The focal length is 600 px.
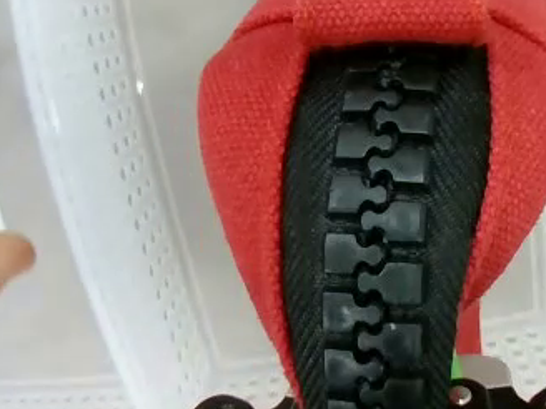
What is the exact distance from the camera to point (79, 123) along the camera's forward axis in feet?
0.78

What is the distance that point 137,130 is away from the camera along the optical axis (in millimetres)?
285

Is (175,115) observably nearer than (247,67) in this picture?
No

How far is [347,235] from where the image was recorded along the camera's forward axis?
7.5 centimetres

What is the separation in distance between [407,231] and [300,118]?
2.2 cm

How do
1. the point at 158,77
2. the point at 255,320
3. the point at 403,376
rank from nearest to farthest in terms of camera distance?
the point at 403,376
the point at 158,77
the point at 255,320

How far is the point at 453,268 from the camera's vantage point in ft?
0.24

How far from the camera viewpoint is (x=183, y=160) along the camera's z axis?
29.9cm

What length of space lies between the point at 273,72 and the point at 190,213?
228mm

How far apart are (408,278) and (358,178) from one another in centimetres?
1.4

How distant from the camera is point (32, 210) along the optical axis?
1.042ft

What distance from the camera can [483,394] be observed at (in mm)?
102

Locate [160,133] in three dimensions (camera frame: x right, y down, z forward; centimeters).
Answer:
(-5.6, -3.4, 29.6)

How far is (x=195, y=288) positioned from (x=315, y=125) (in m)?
0.25

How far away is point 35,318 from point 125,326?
0.383 ft

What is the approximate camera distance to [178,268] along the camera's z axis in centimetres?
31.6

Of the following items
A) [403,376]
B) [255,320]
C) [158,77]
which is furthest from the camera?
[255,320]

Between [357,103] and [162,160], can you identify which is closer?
[357,103]

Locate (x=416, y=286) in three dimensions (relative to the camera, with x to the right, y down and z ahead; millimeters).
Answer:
(17, 10, 72)

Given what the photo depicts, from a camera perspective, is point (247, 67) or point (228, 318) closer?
point (247, 67)

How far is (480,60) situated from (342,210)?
30 mm

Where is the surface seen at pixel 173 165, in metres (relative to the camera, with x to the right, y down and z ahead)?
(-0.050, -0.019, 0.300)

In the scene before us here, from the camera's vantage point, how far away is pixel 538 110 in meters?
0.08
